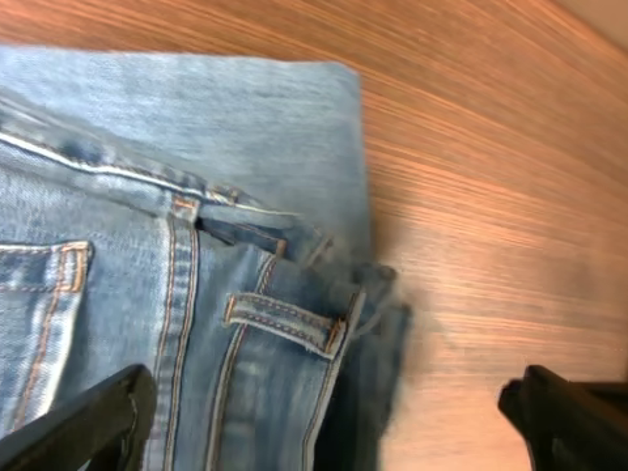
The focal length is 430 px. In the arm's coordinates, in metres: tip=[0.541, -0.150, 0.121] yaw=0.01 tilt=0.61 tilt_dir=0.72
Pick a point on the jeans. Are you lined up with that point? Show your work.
Jeans: at (118, 236)
Where the gripper would land if lowered vertically: (216, 287)
Offset right in the picture ≈ -0.042 m
Offset up in the picture ≈ 0.026 m
Picture right, in the arm's axes = (cos(yaw), sin(yaw)) = (cos(0.01), sin(0.01)) = (1.000, 0.010)
Picture up, in the arm's axes = (-sin(yaw), cos(yaw)) = (-0.010, 1.000)
Move = offset right × picture right + offset up × picture up = -0.042 × (1.000, 0.010) + 0.026 × (-0.010, 1.000) = (-0.042, 0.026) m
Goal = tip + move = (0.541, -0.150) + (-0.042, 0.026) = (0.499, -0.124) m
Distance to move = √((-0.042)² + 0.026²) = 0.049 m
Lined up (within 0.02 m)? 0.049 ≥ 0.02, so no
